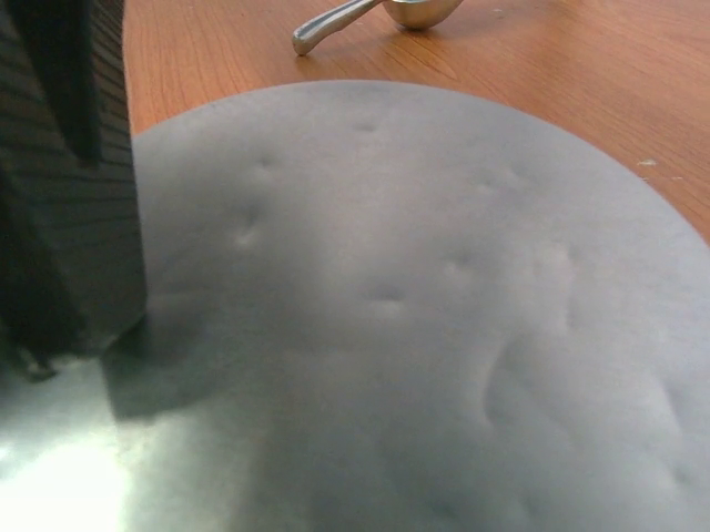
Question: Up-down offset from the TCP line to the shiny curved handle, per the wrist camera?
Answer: up 0.092 meters

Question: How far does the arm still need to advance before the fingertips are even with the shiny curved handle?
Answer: 0.224 meters

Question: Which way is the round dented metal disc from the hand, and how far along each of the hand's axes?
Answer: right 0.007 meters, up 0.048 meters, back 0.035 meters

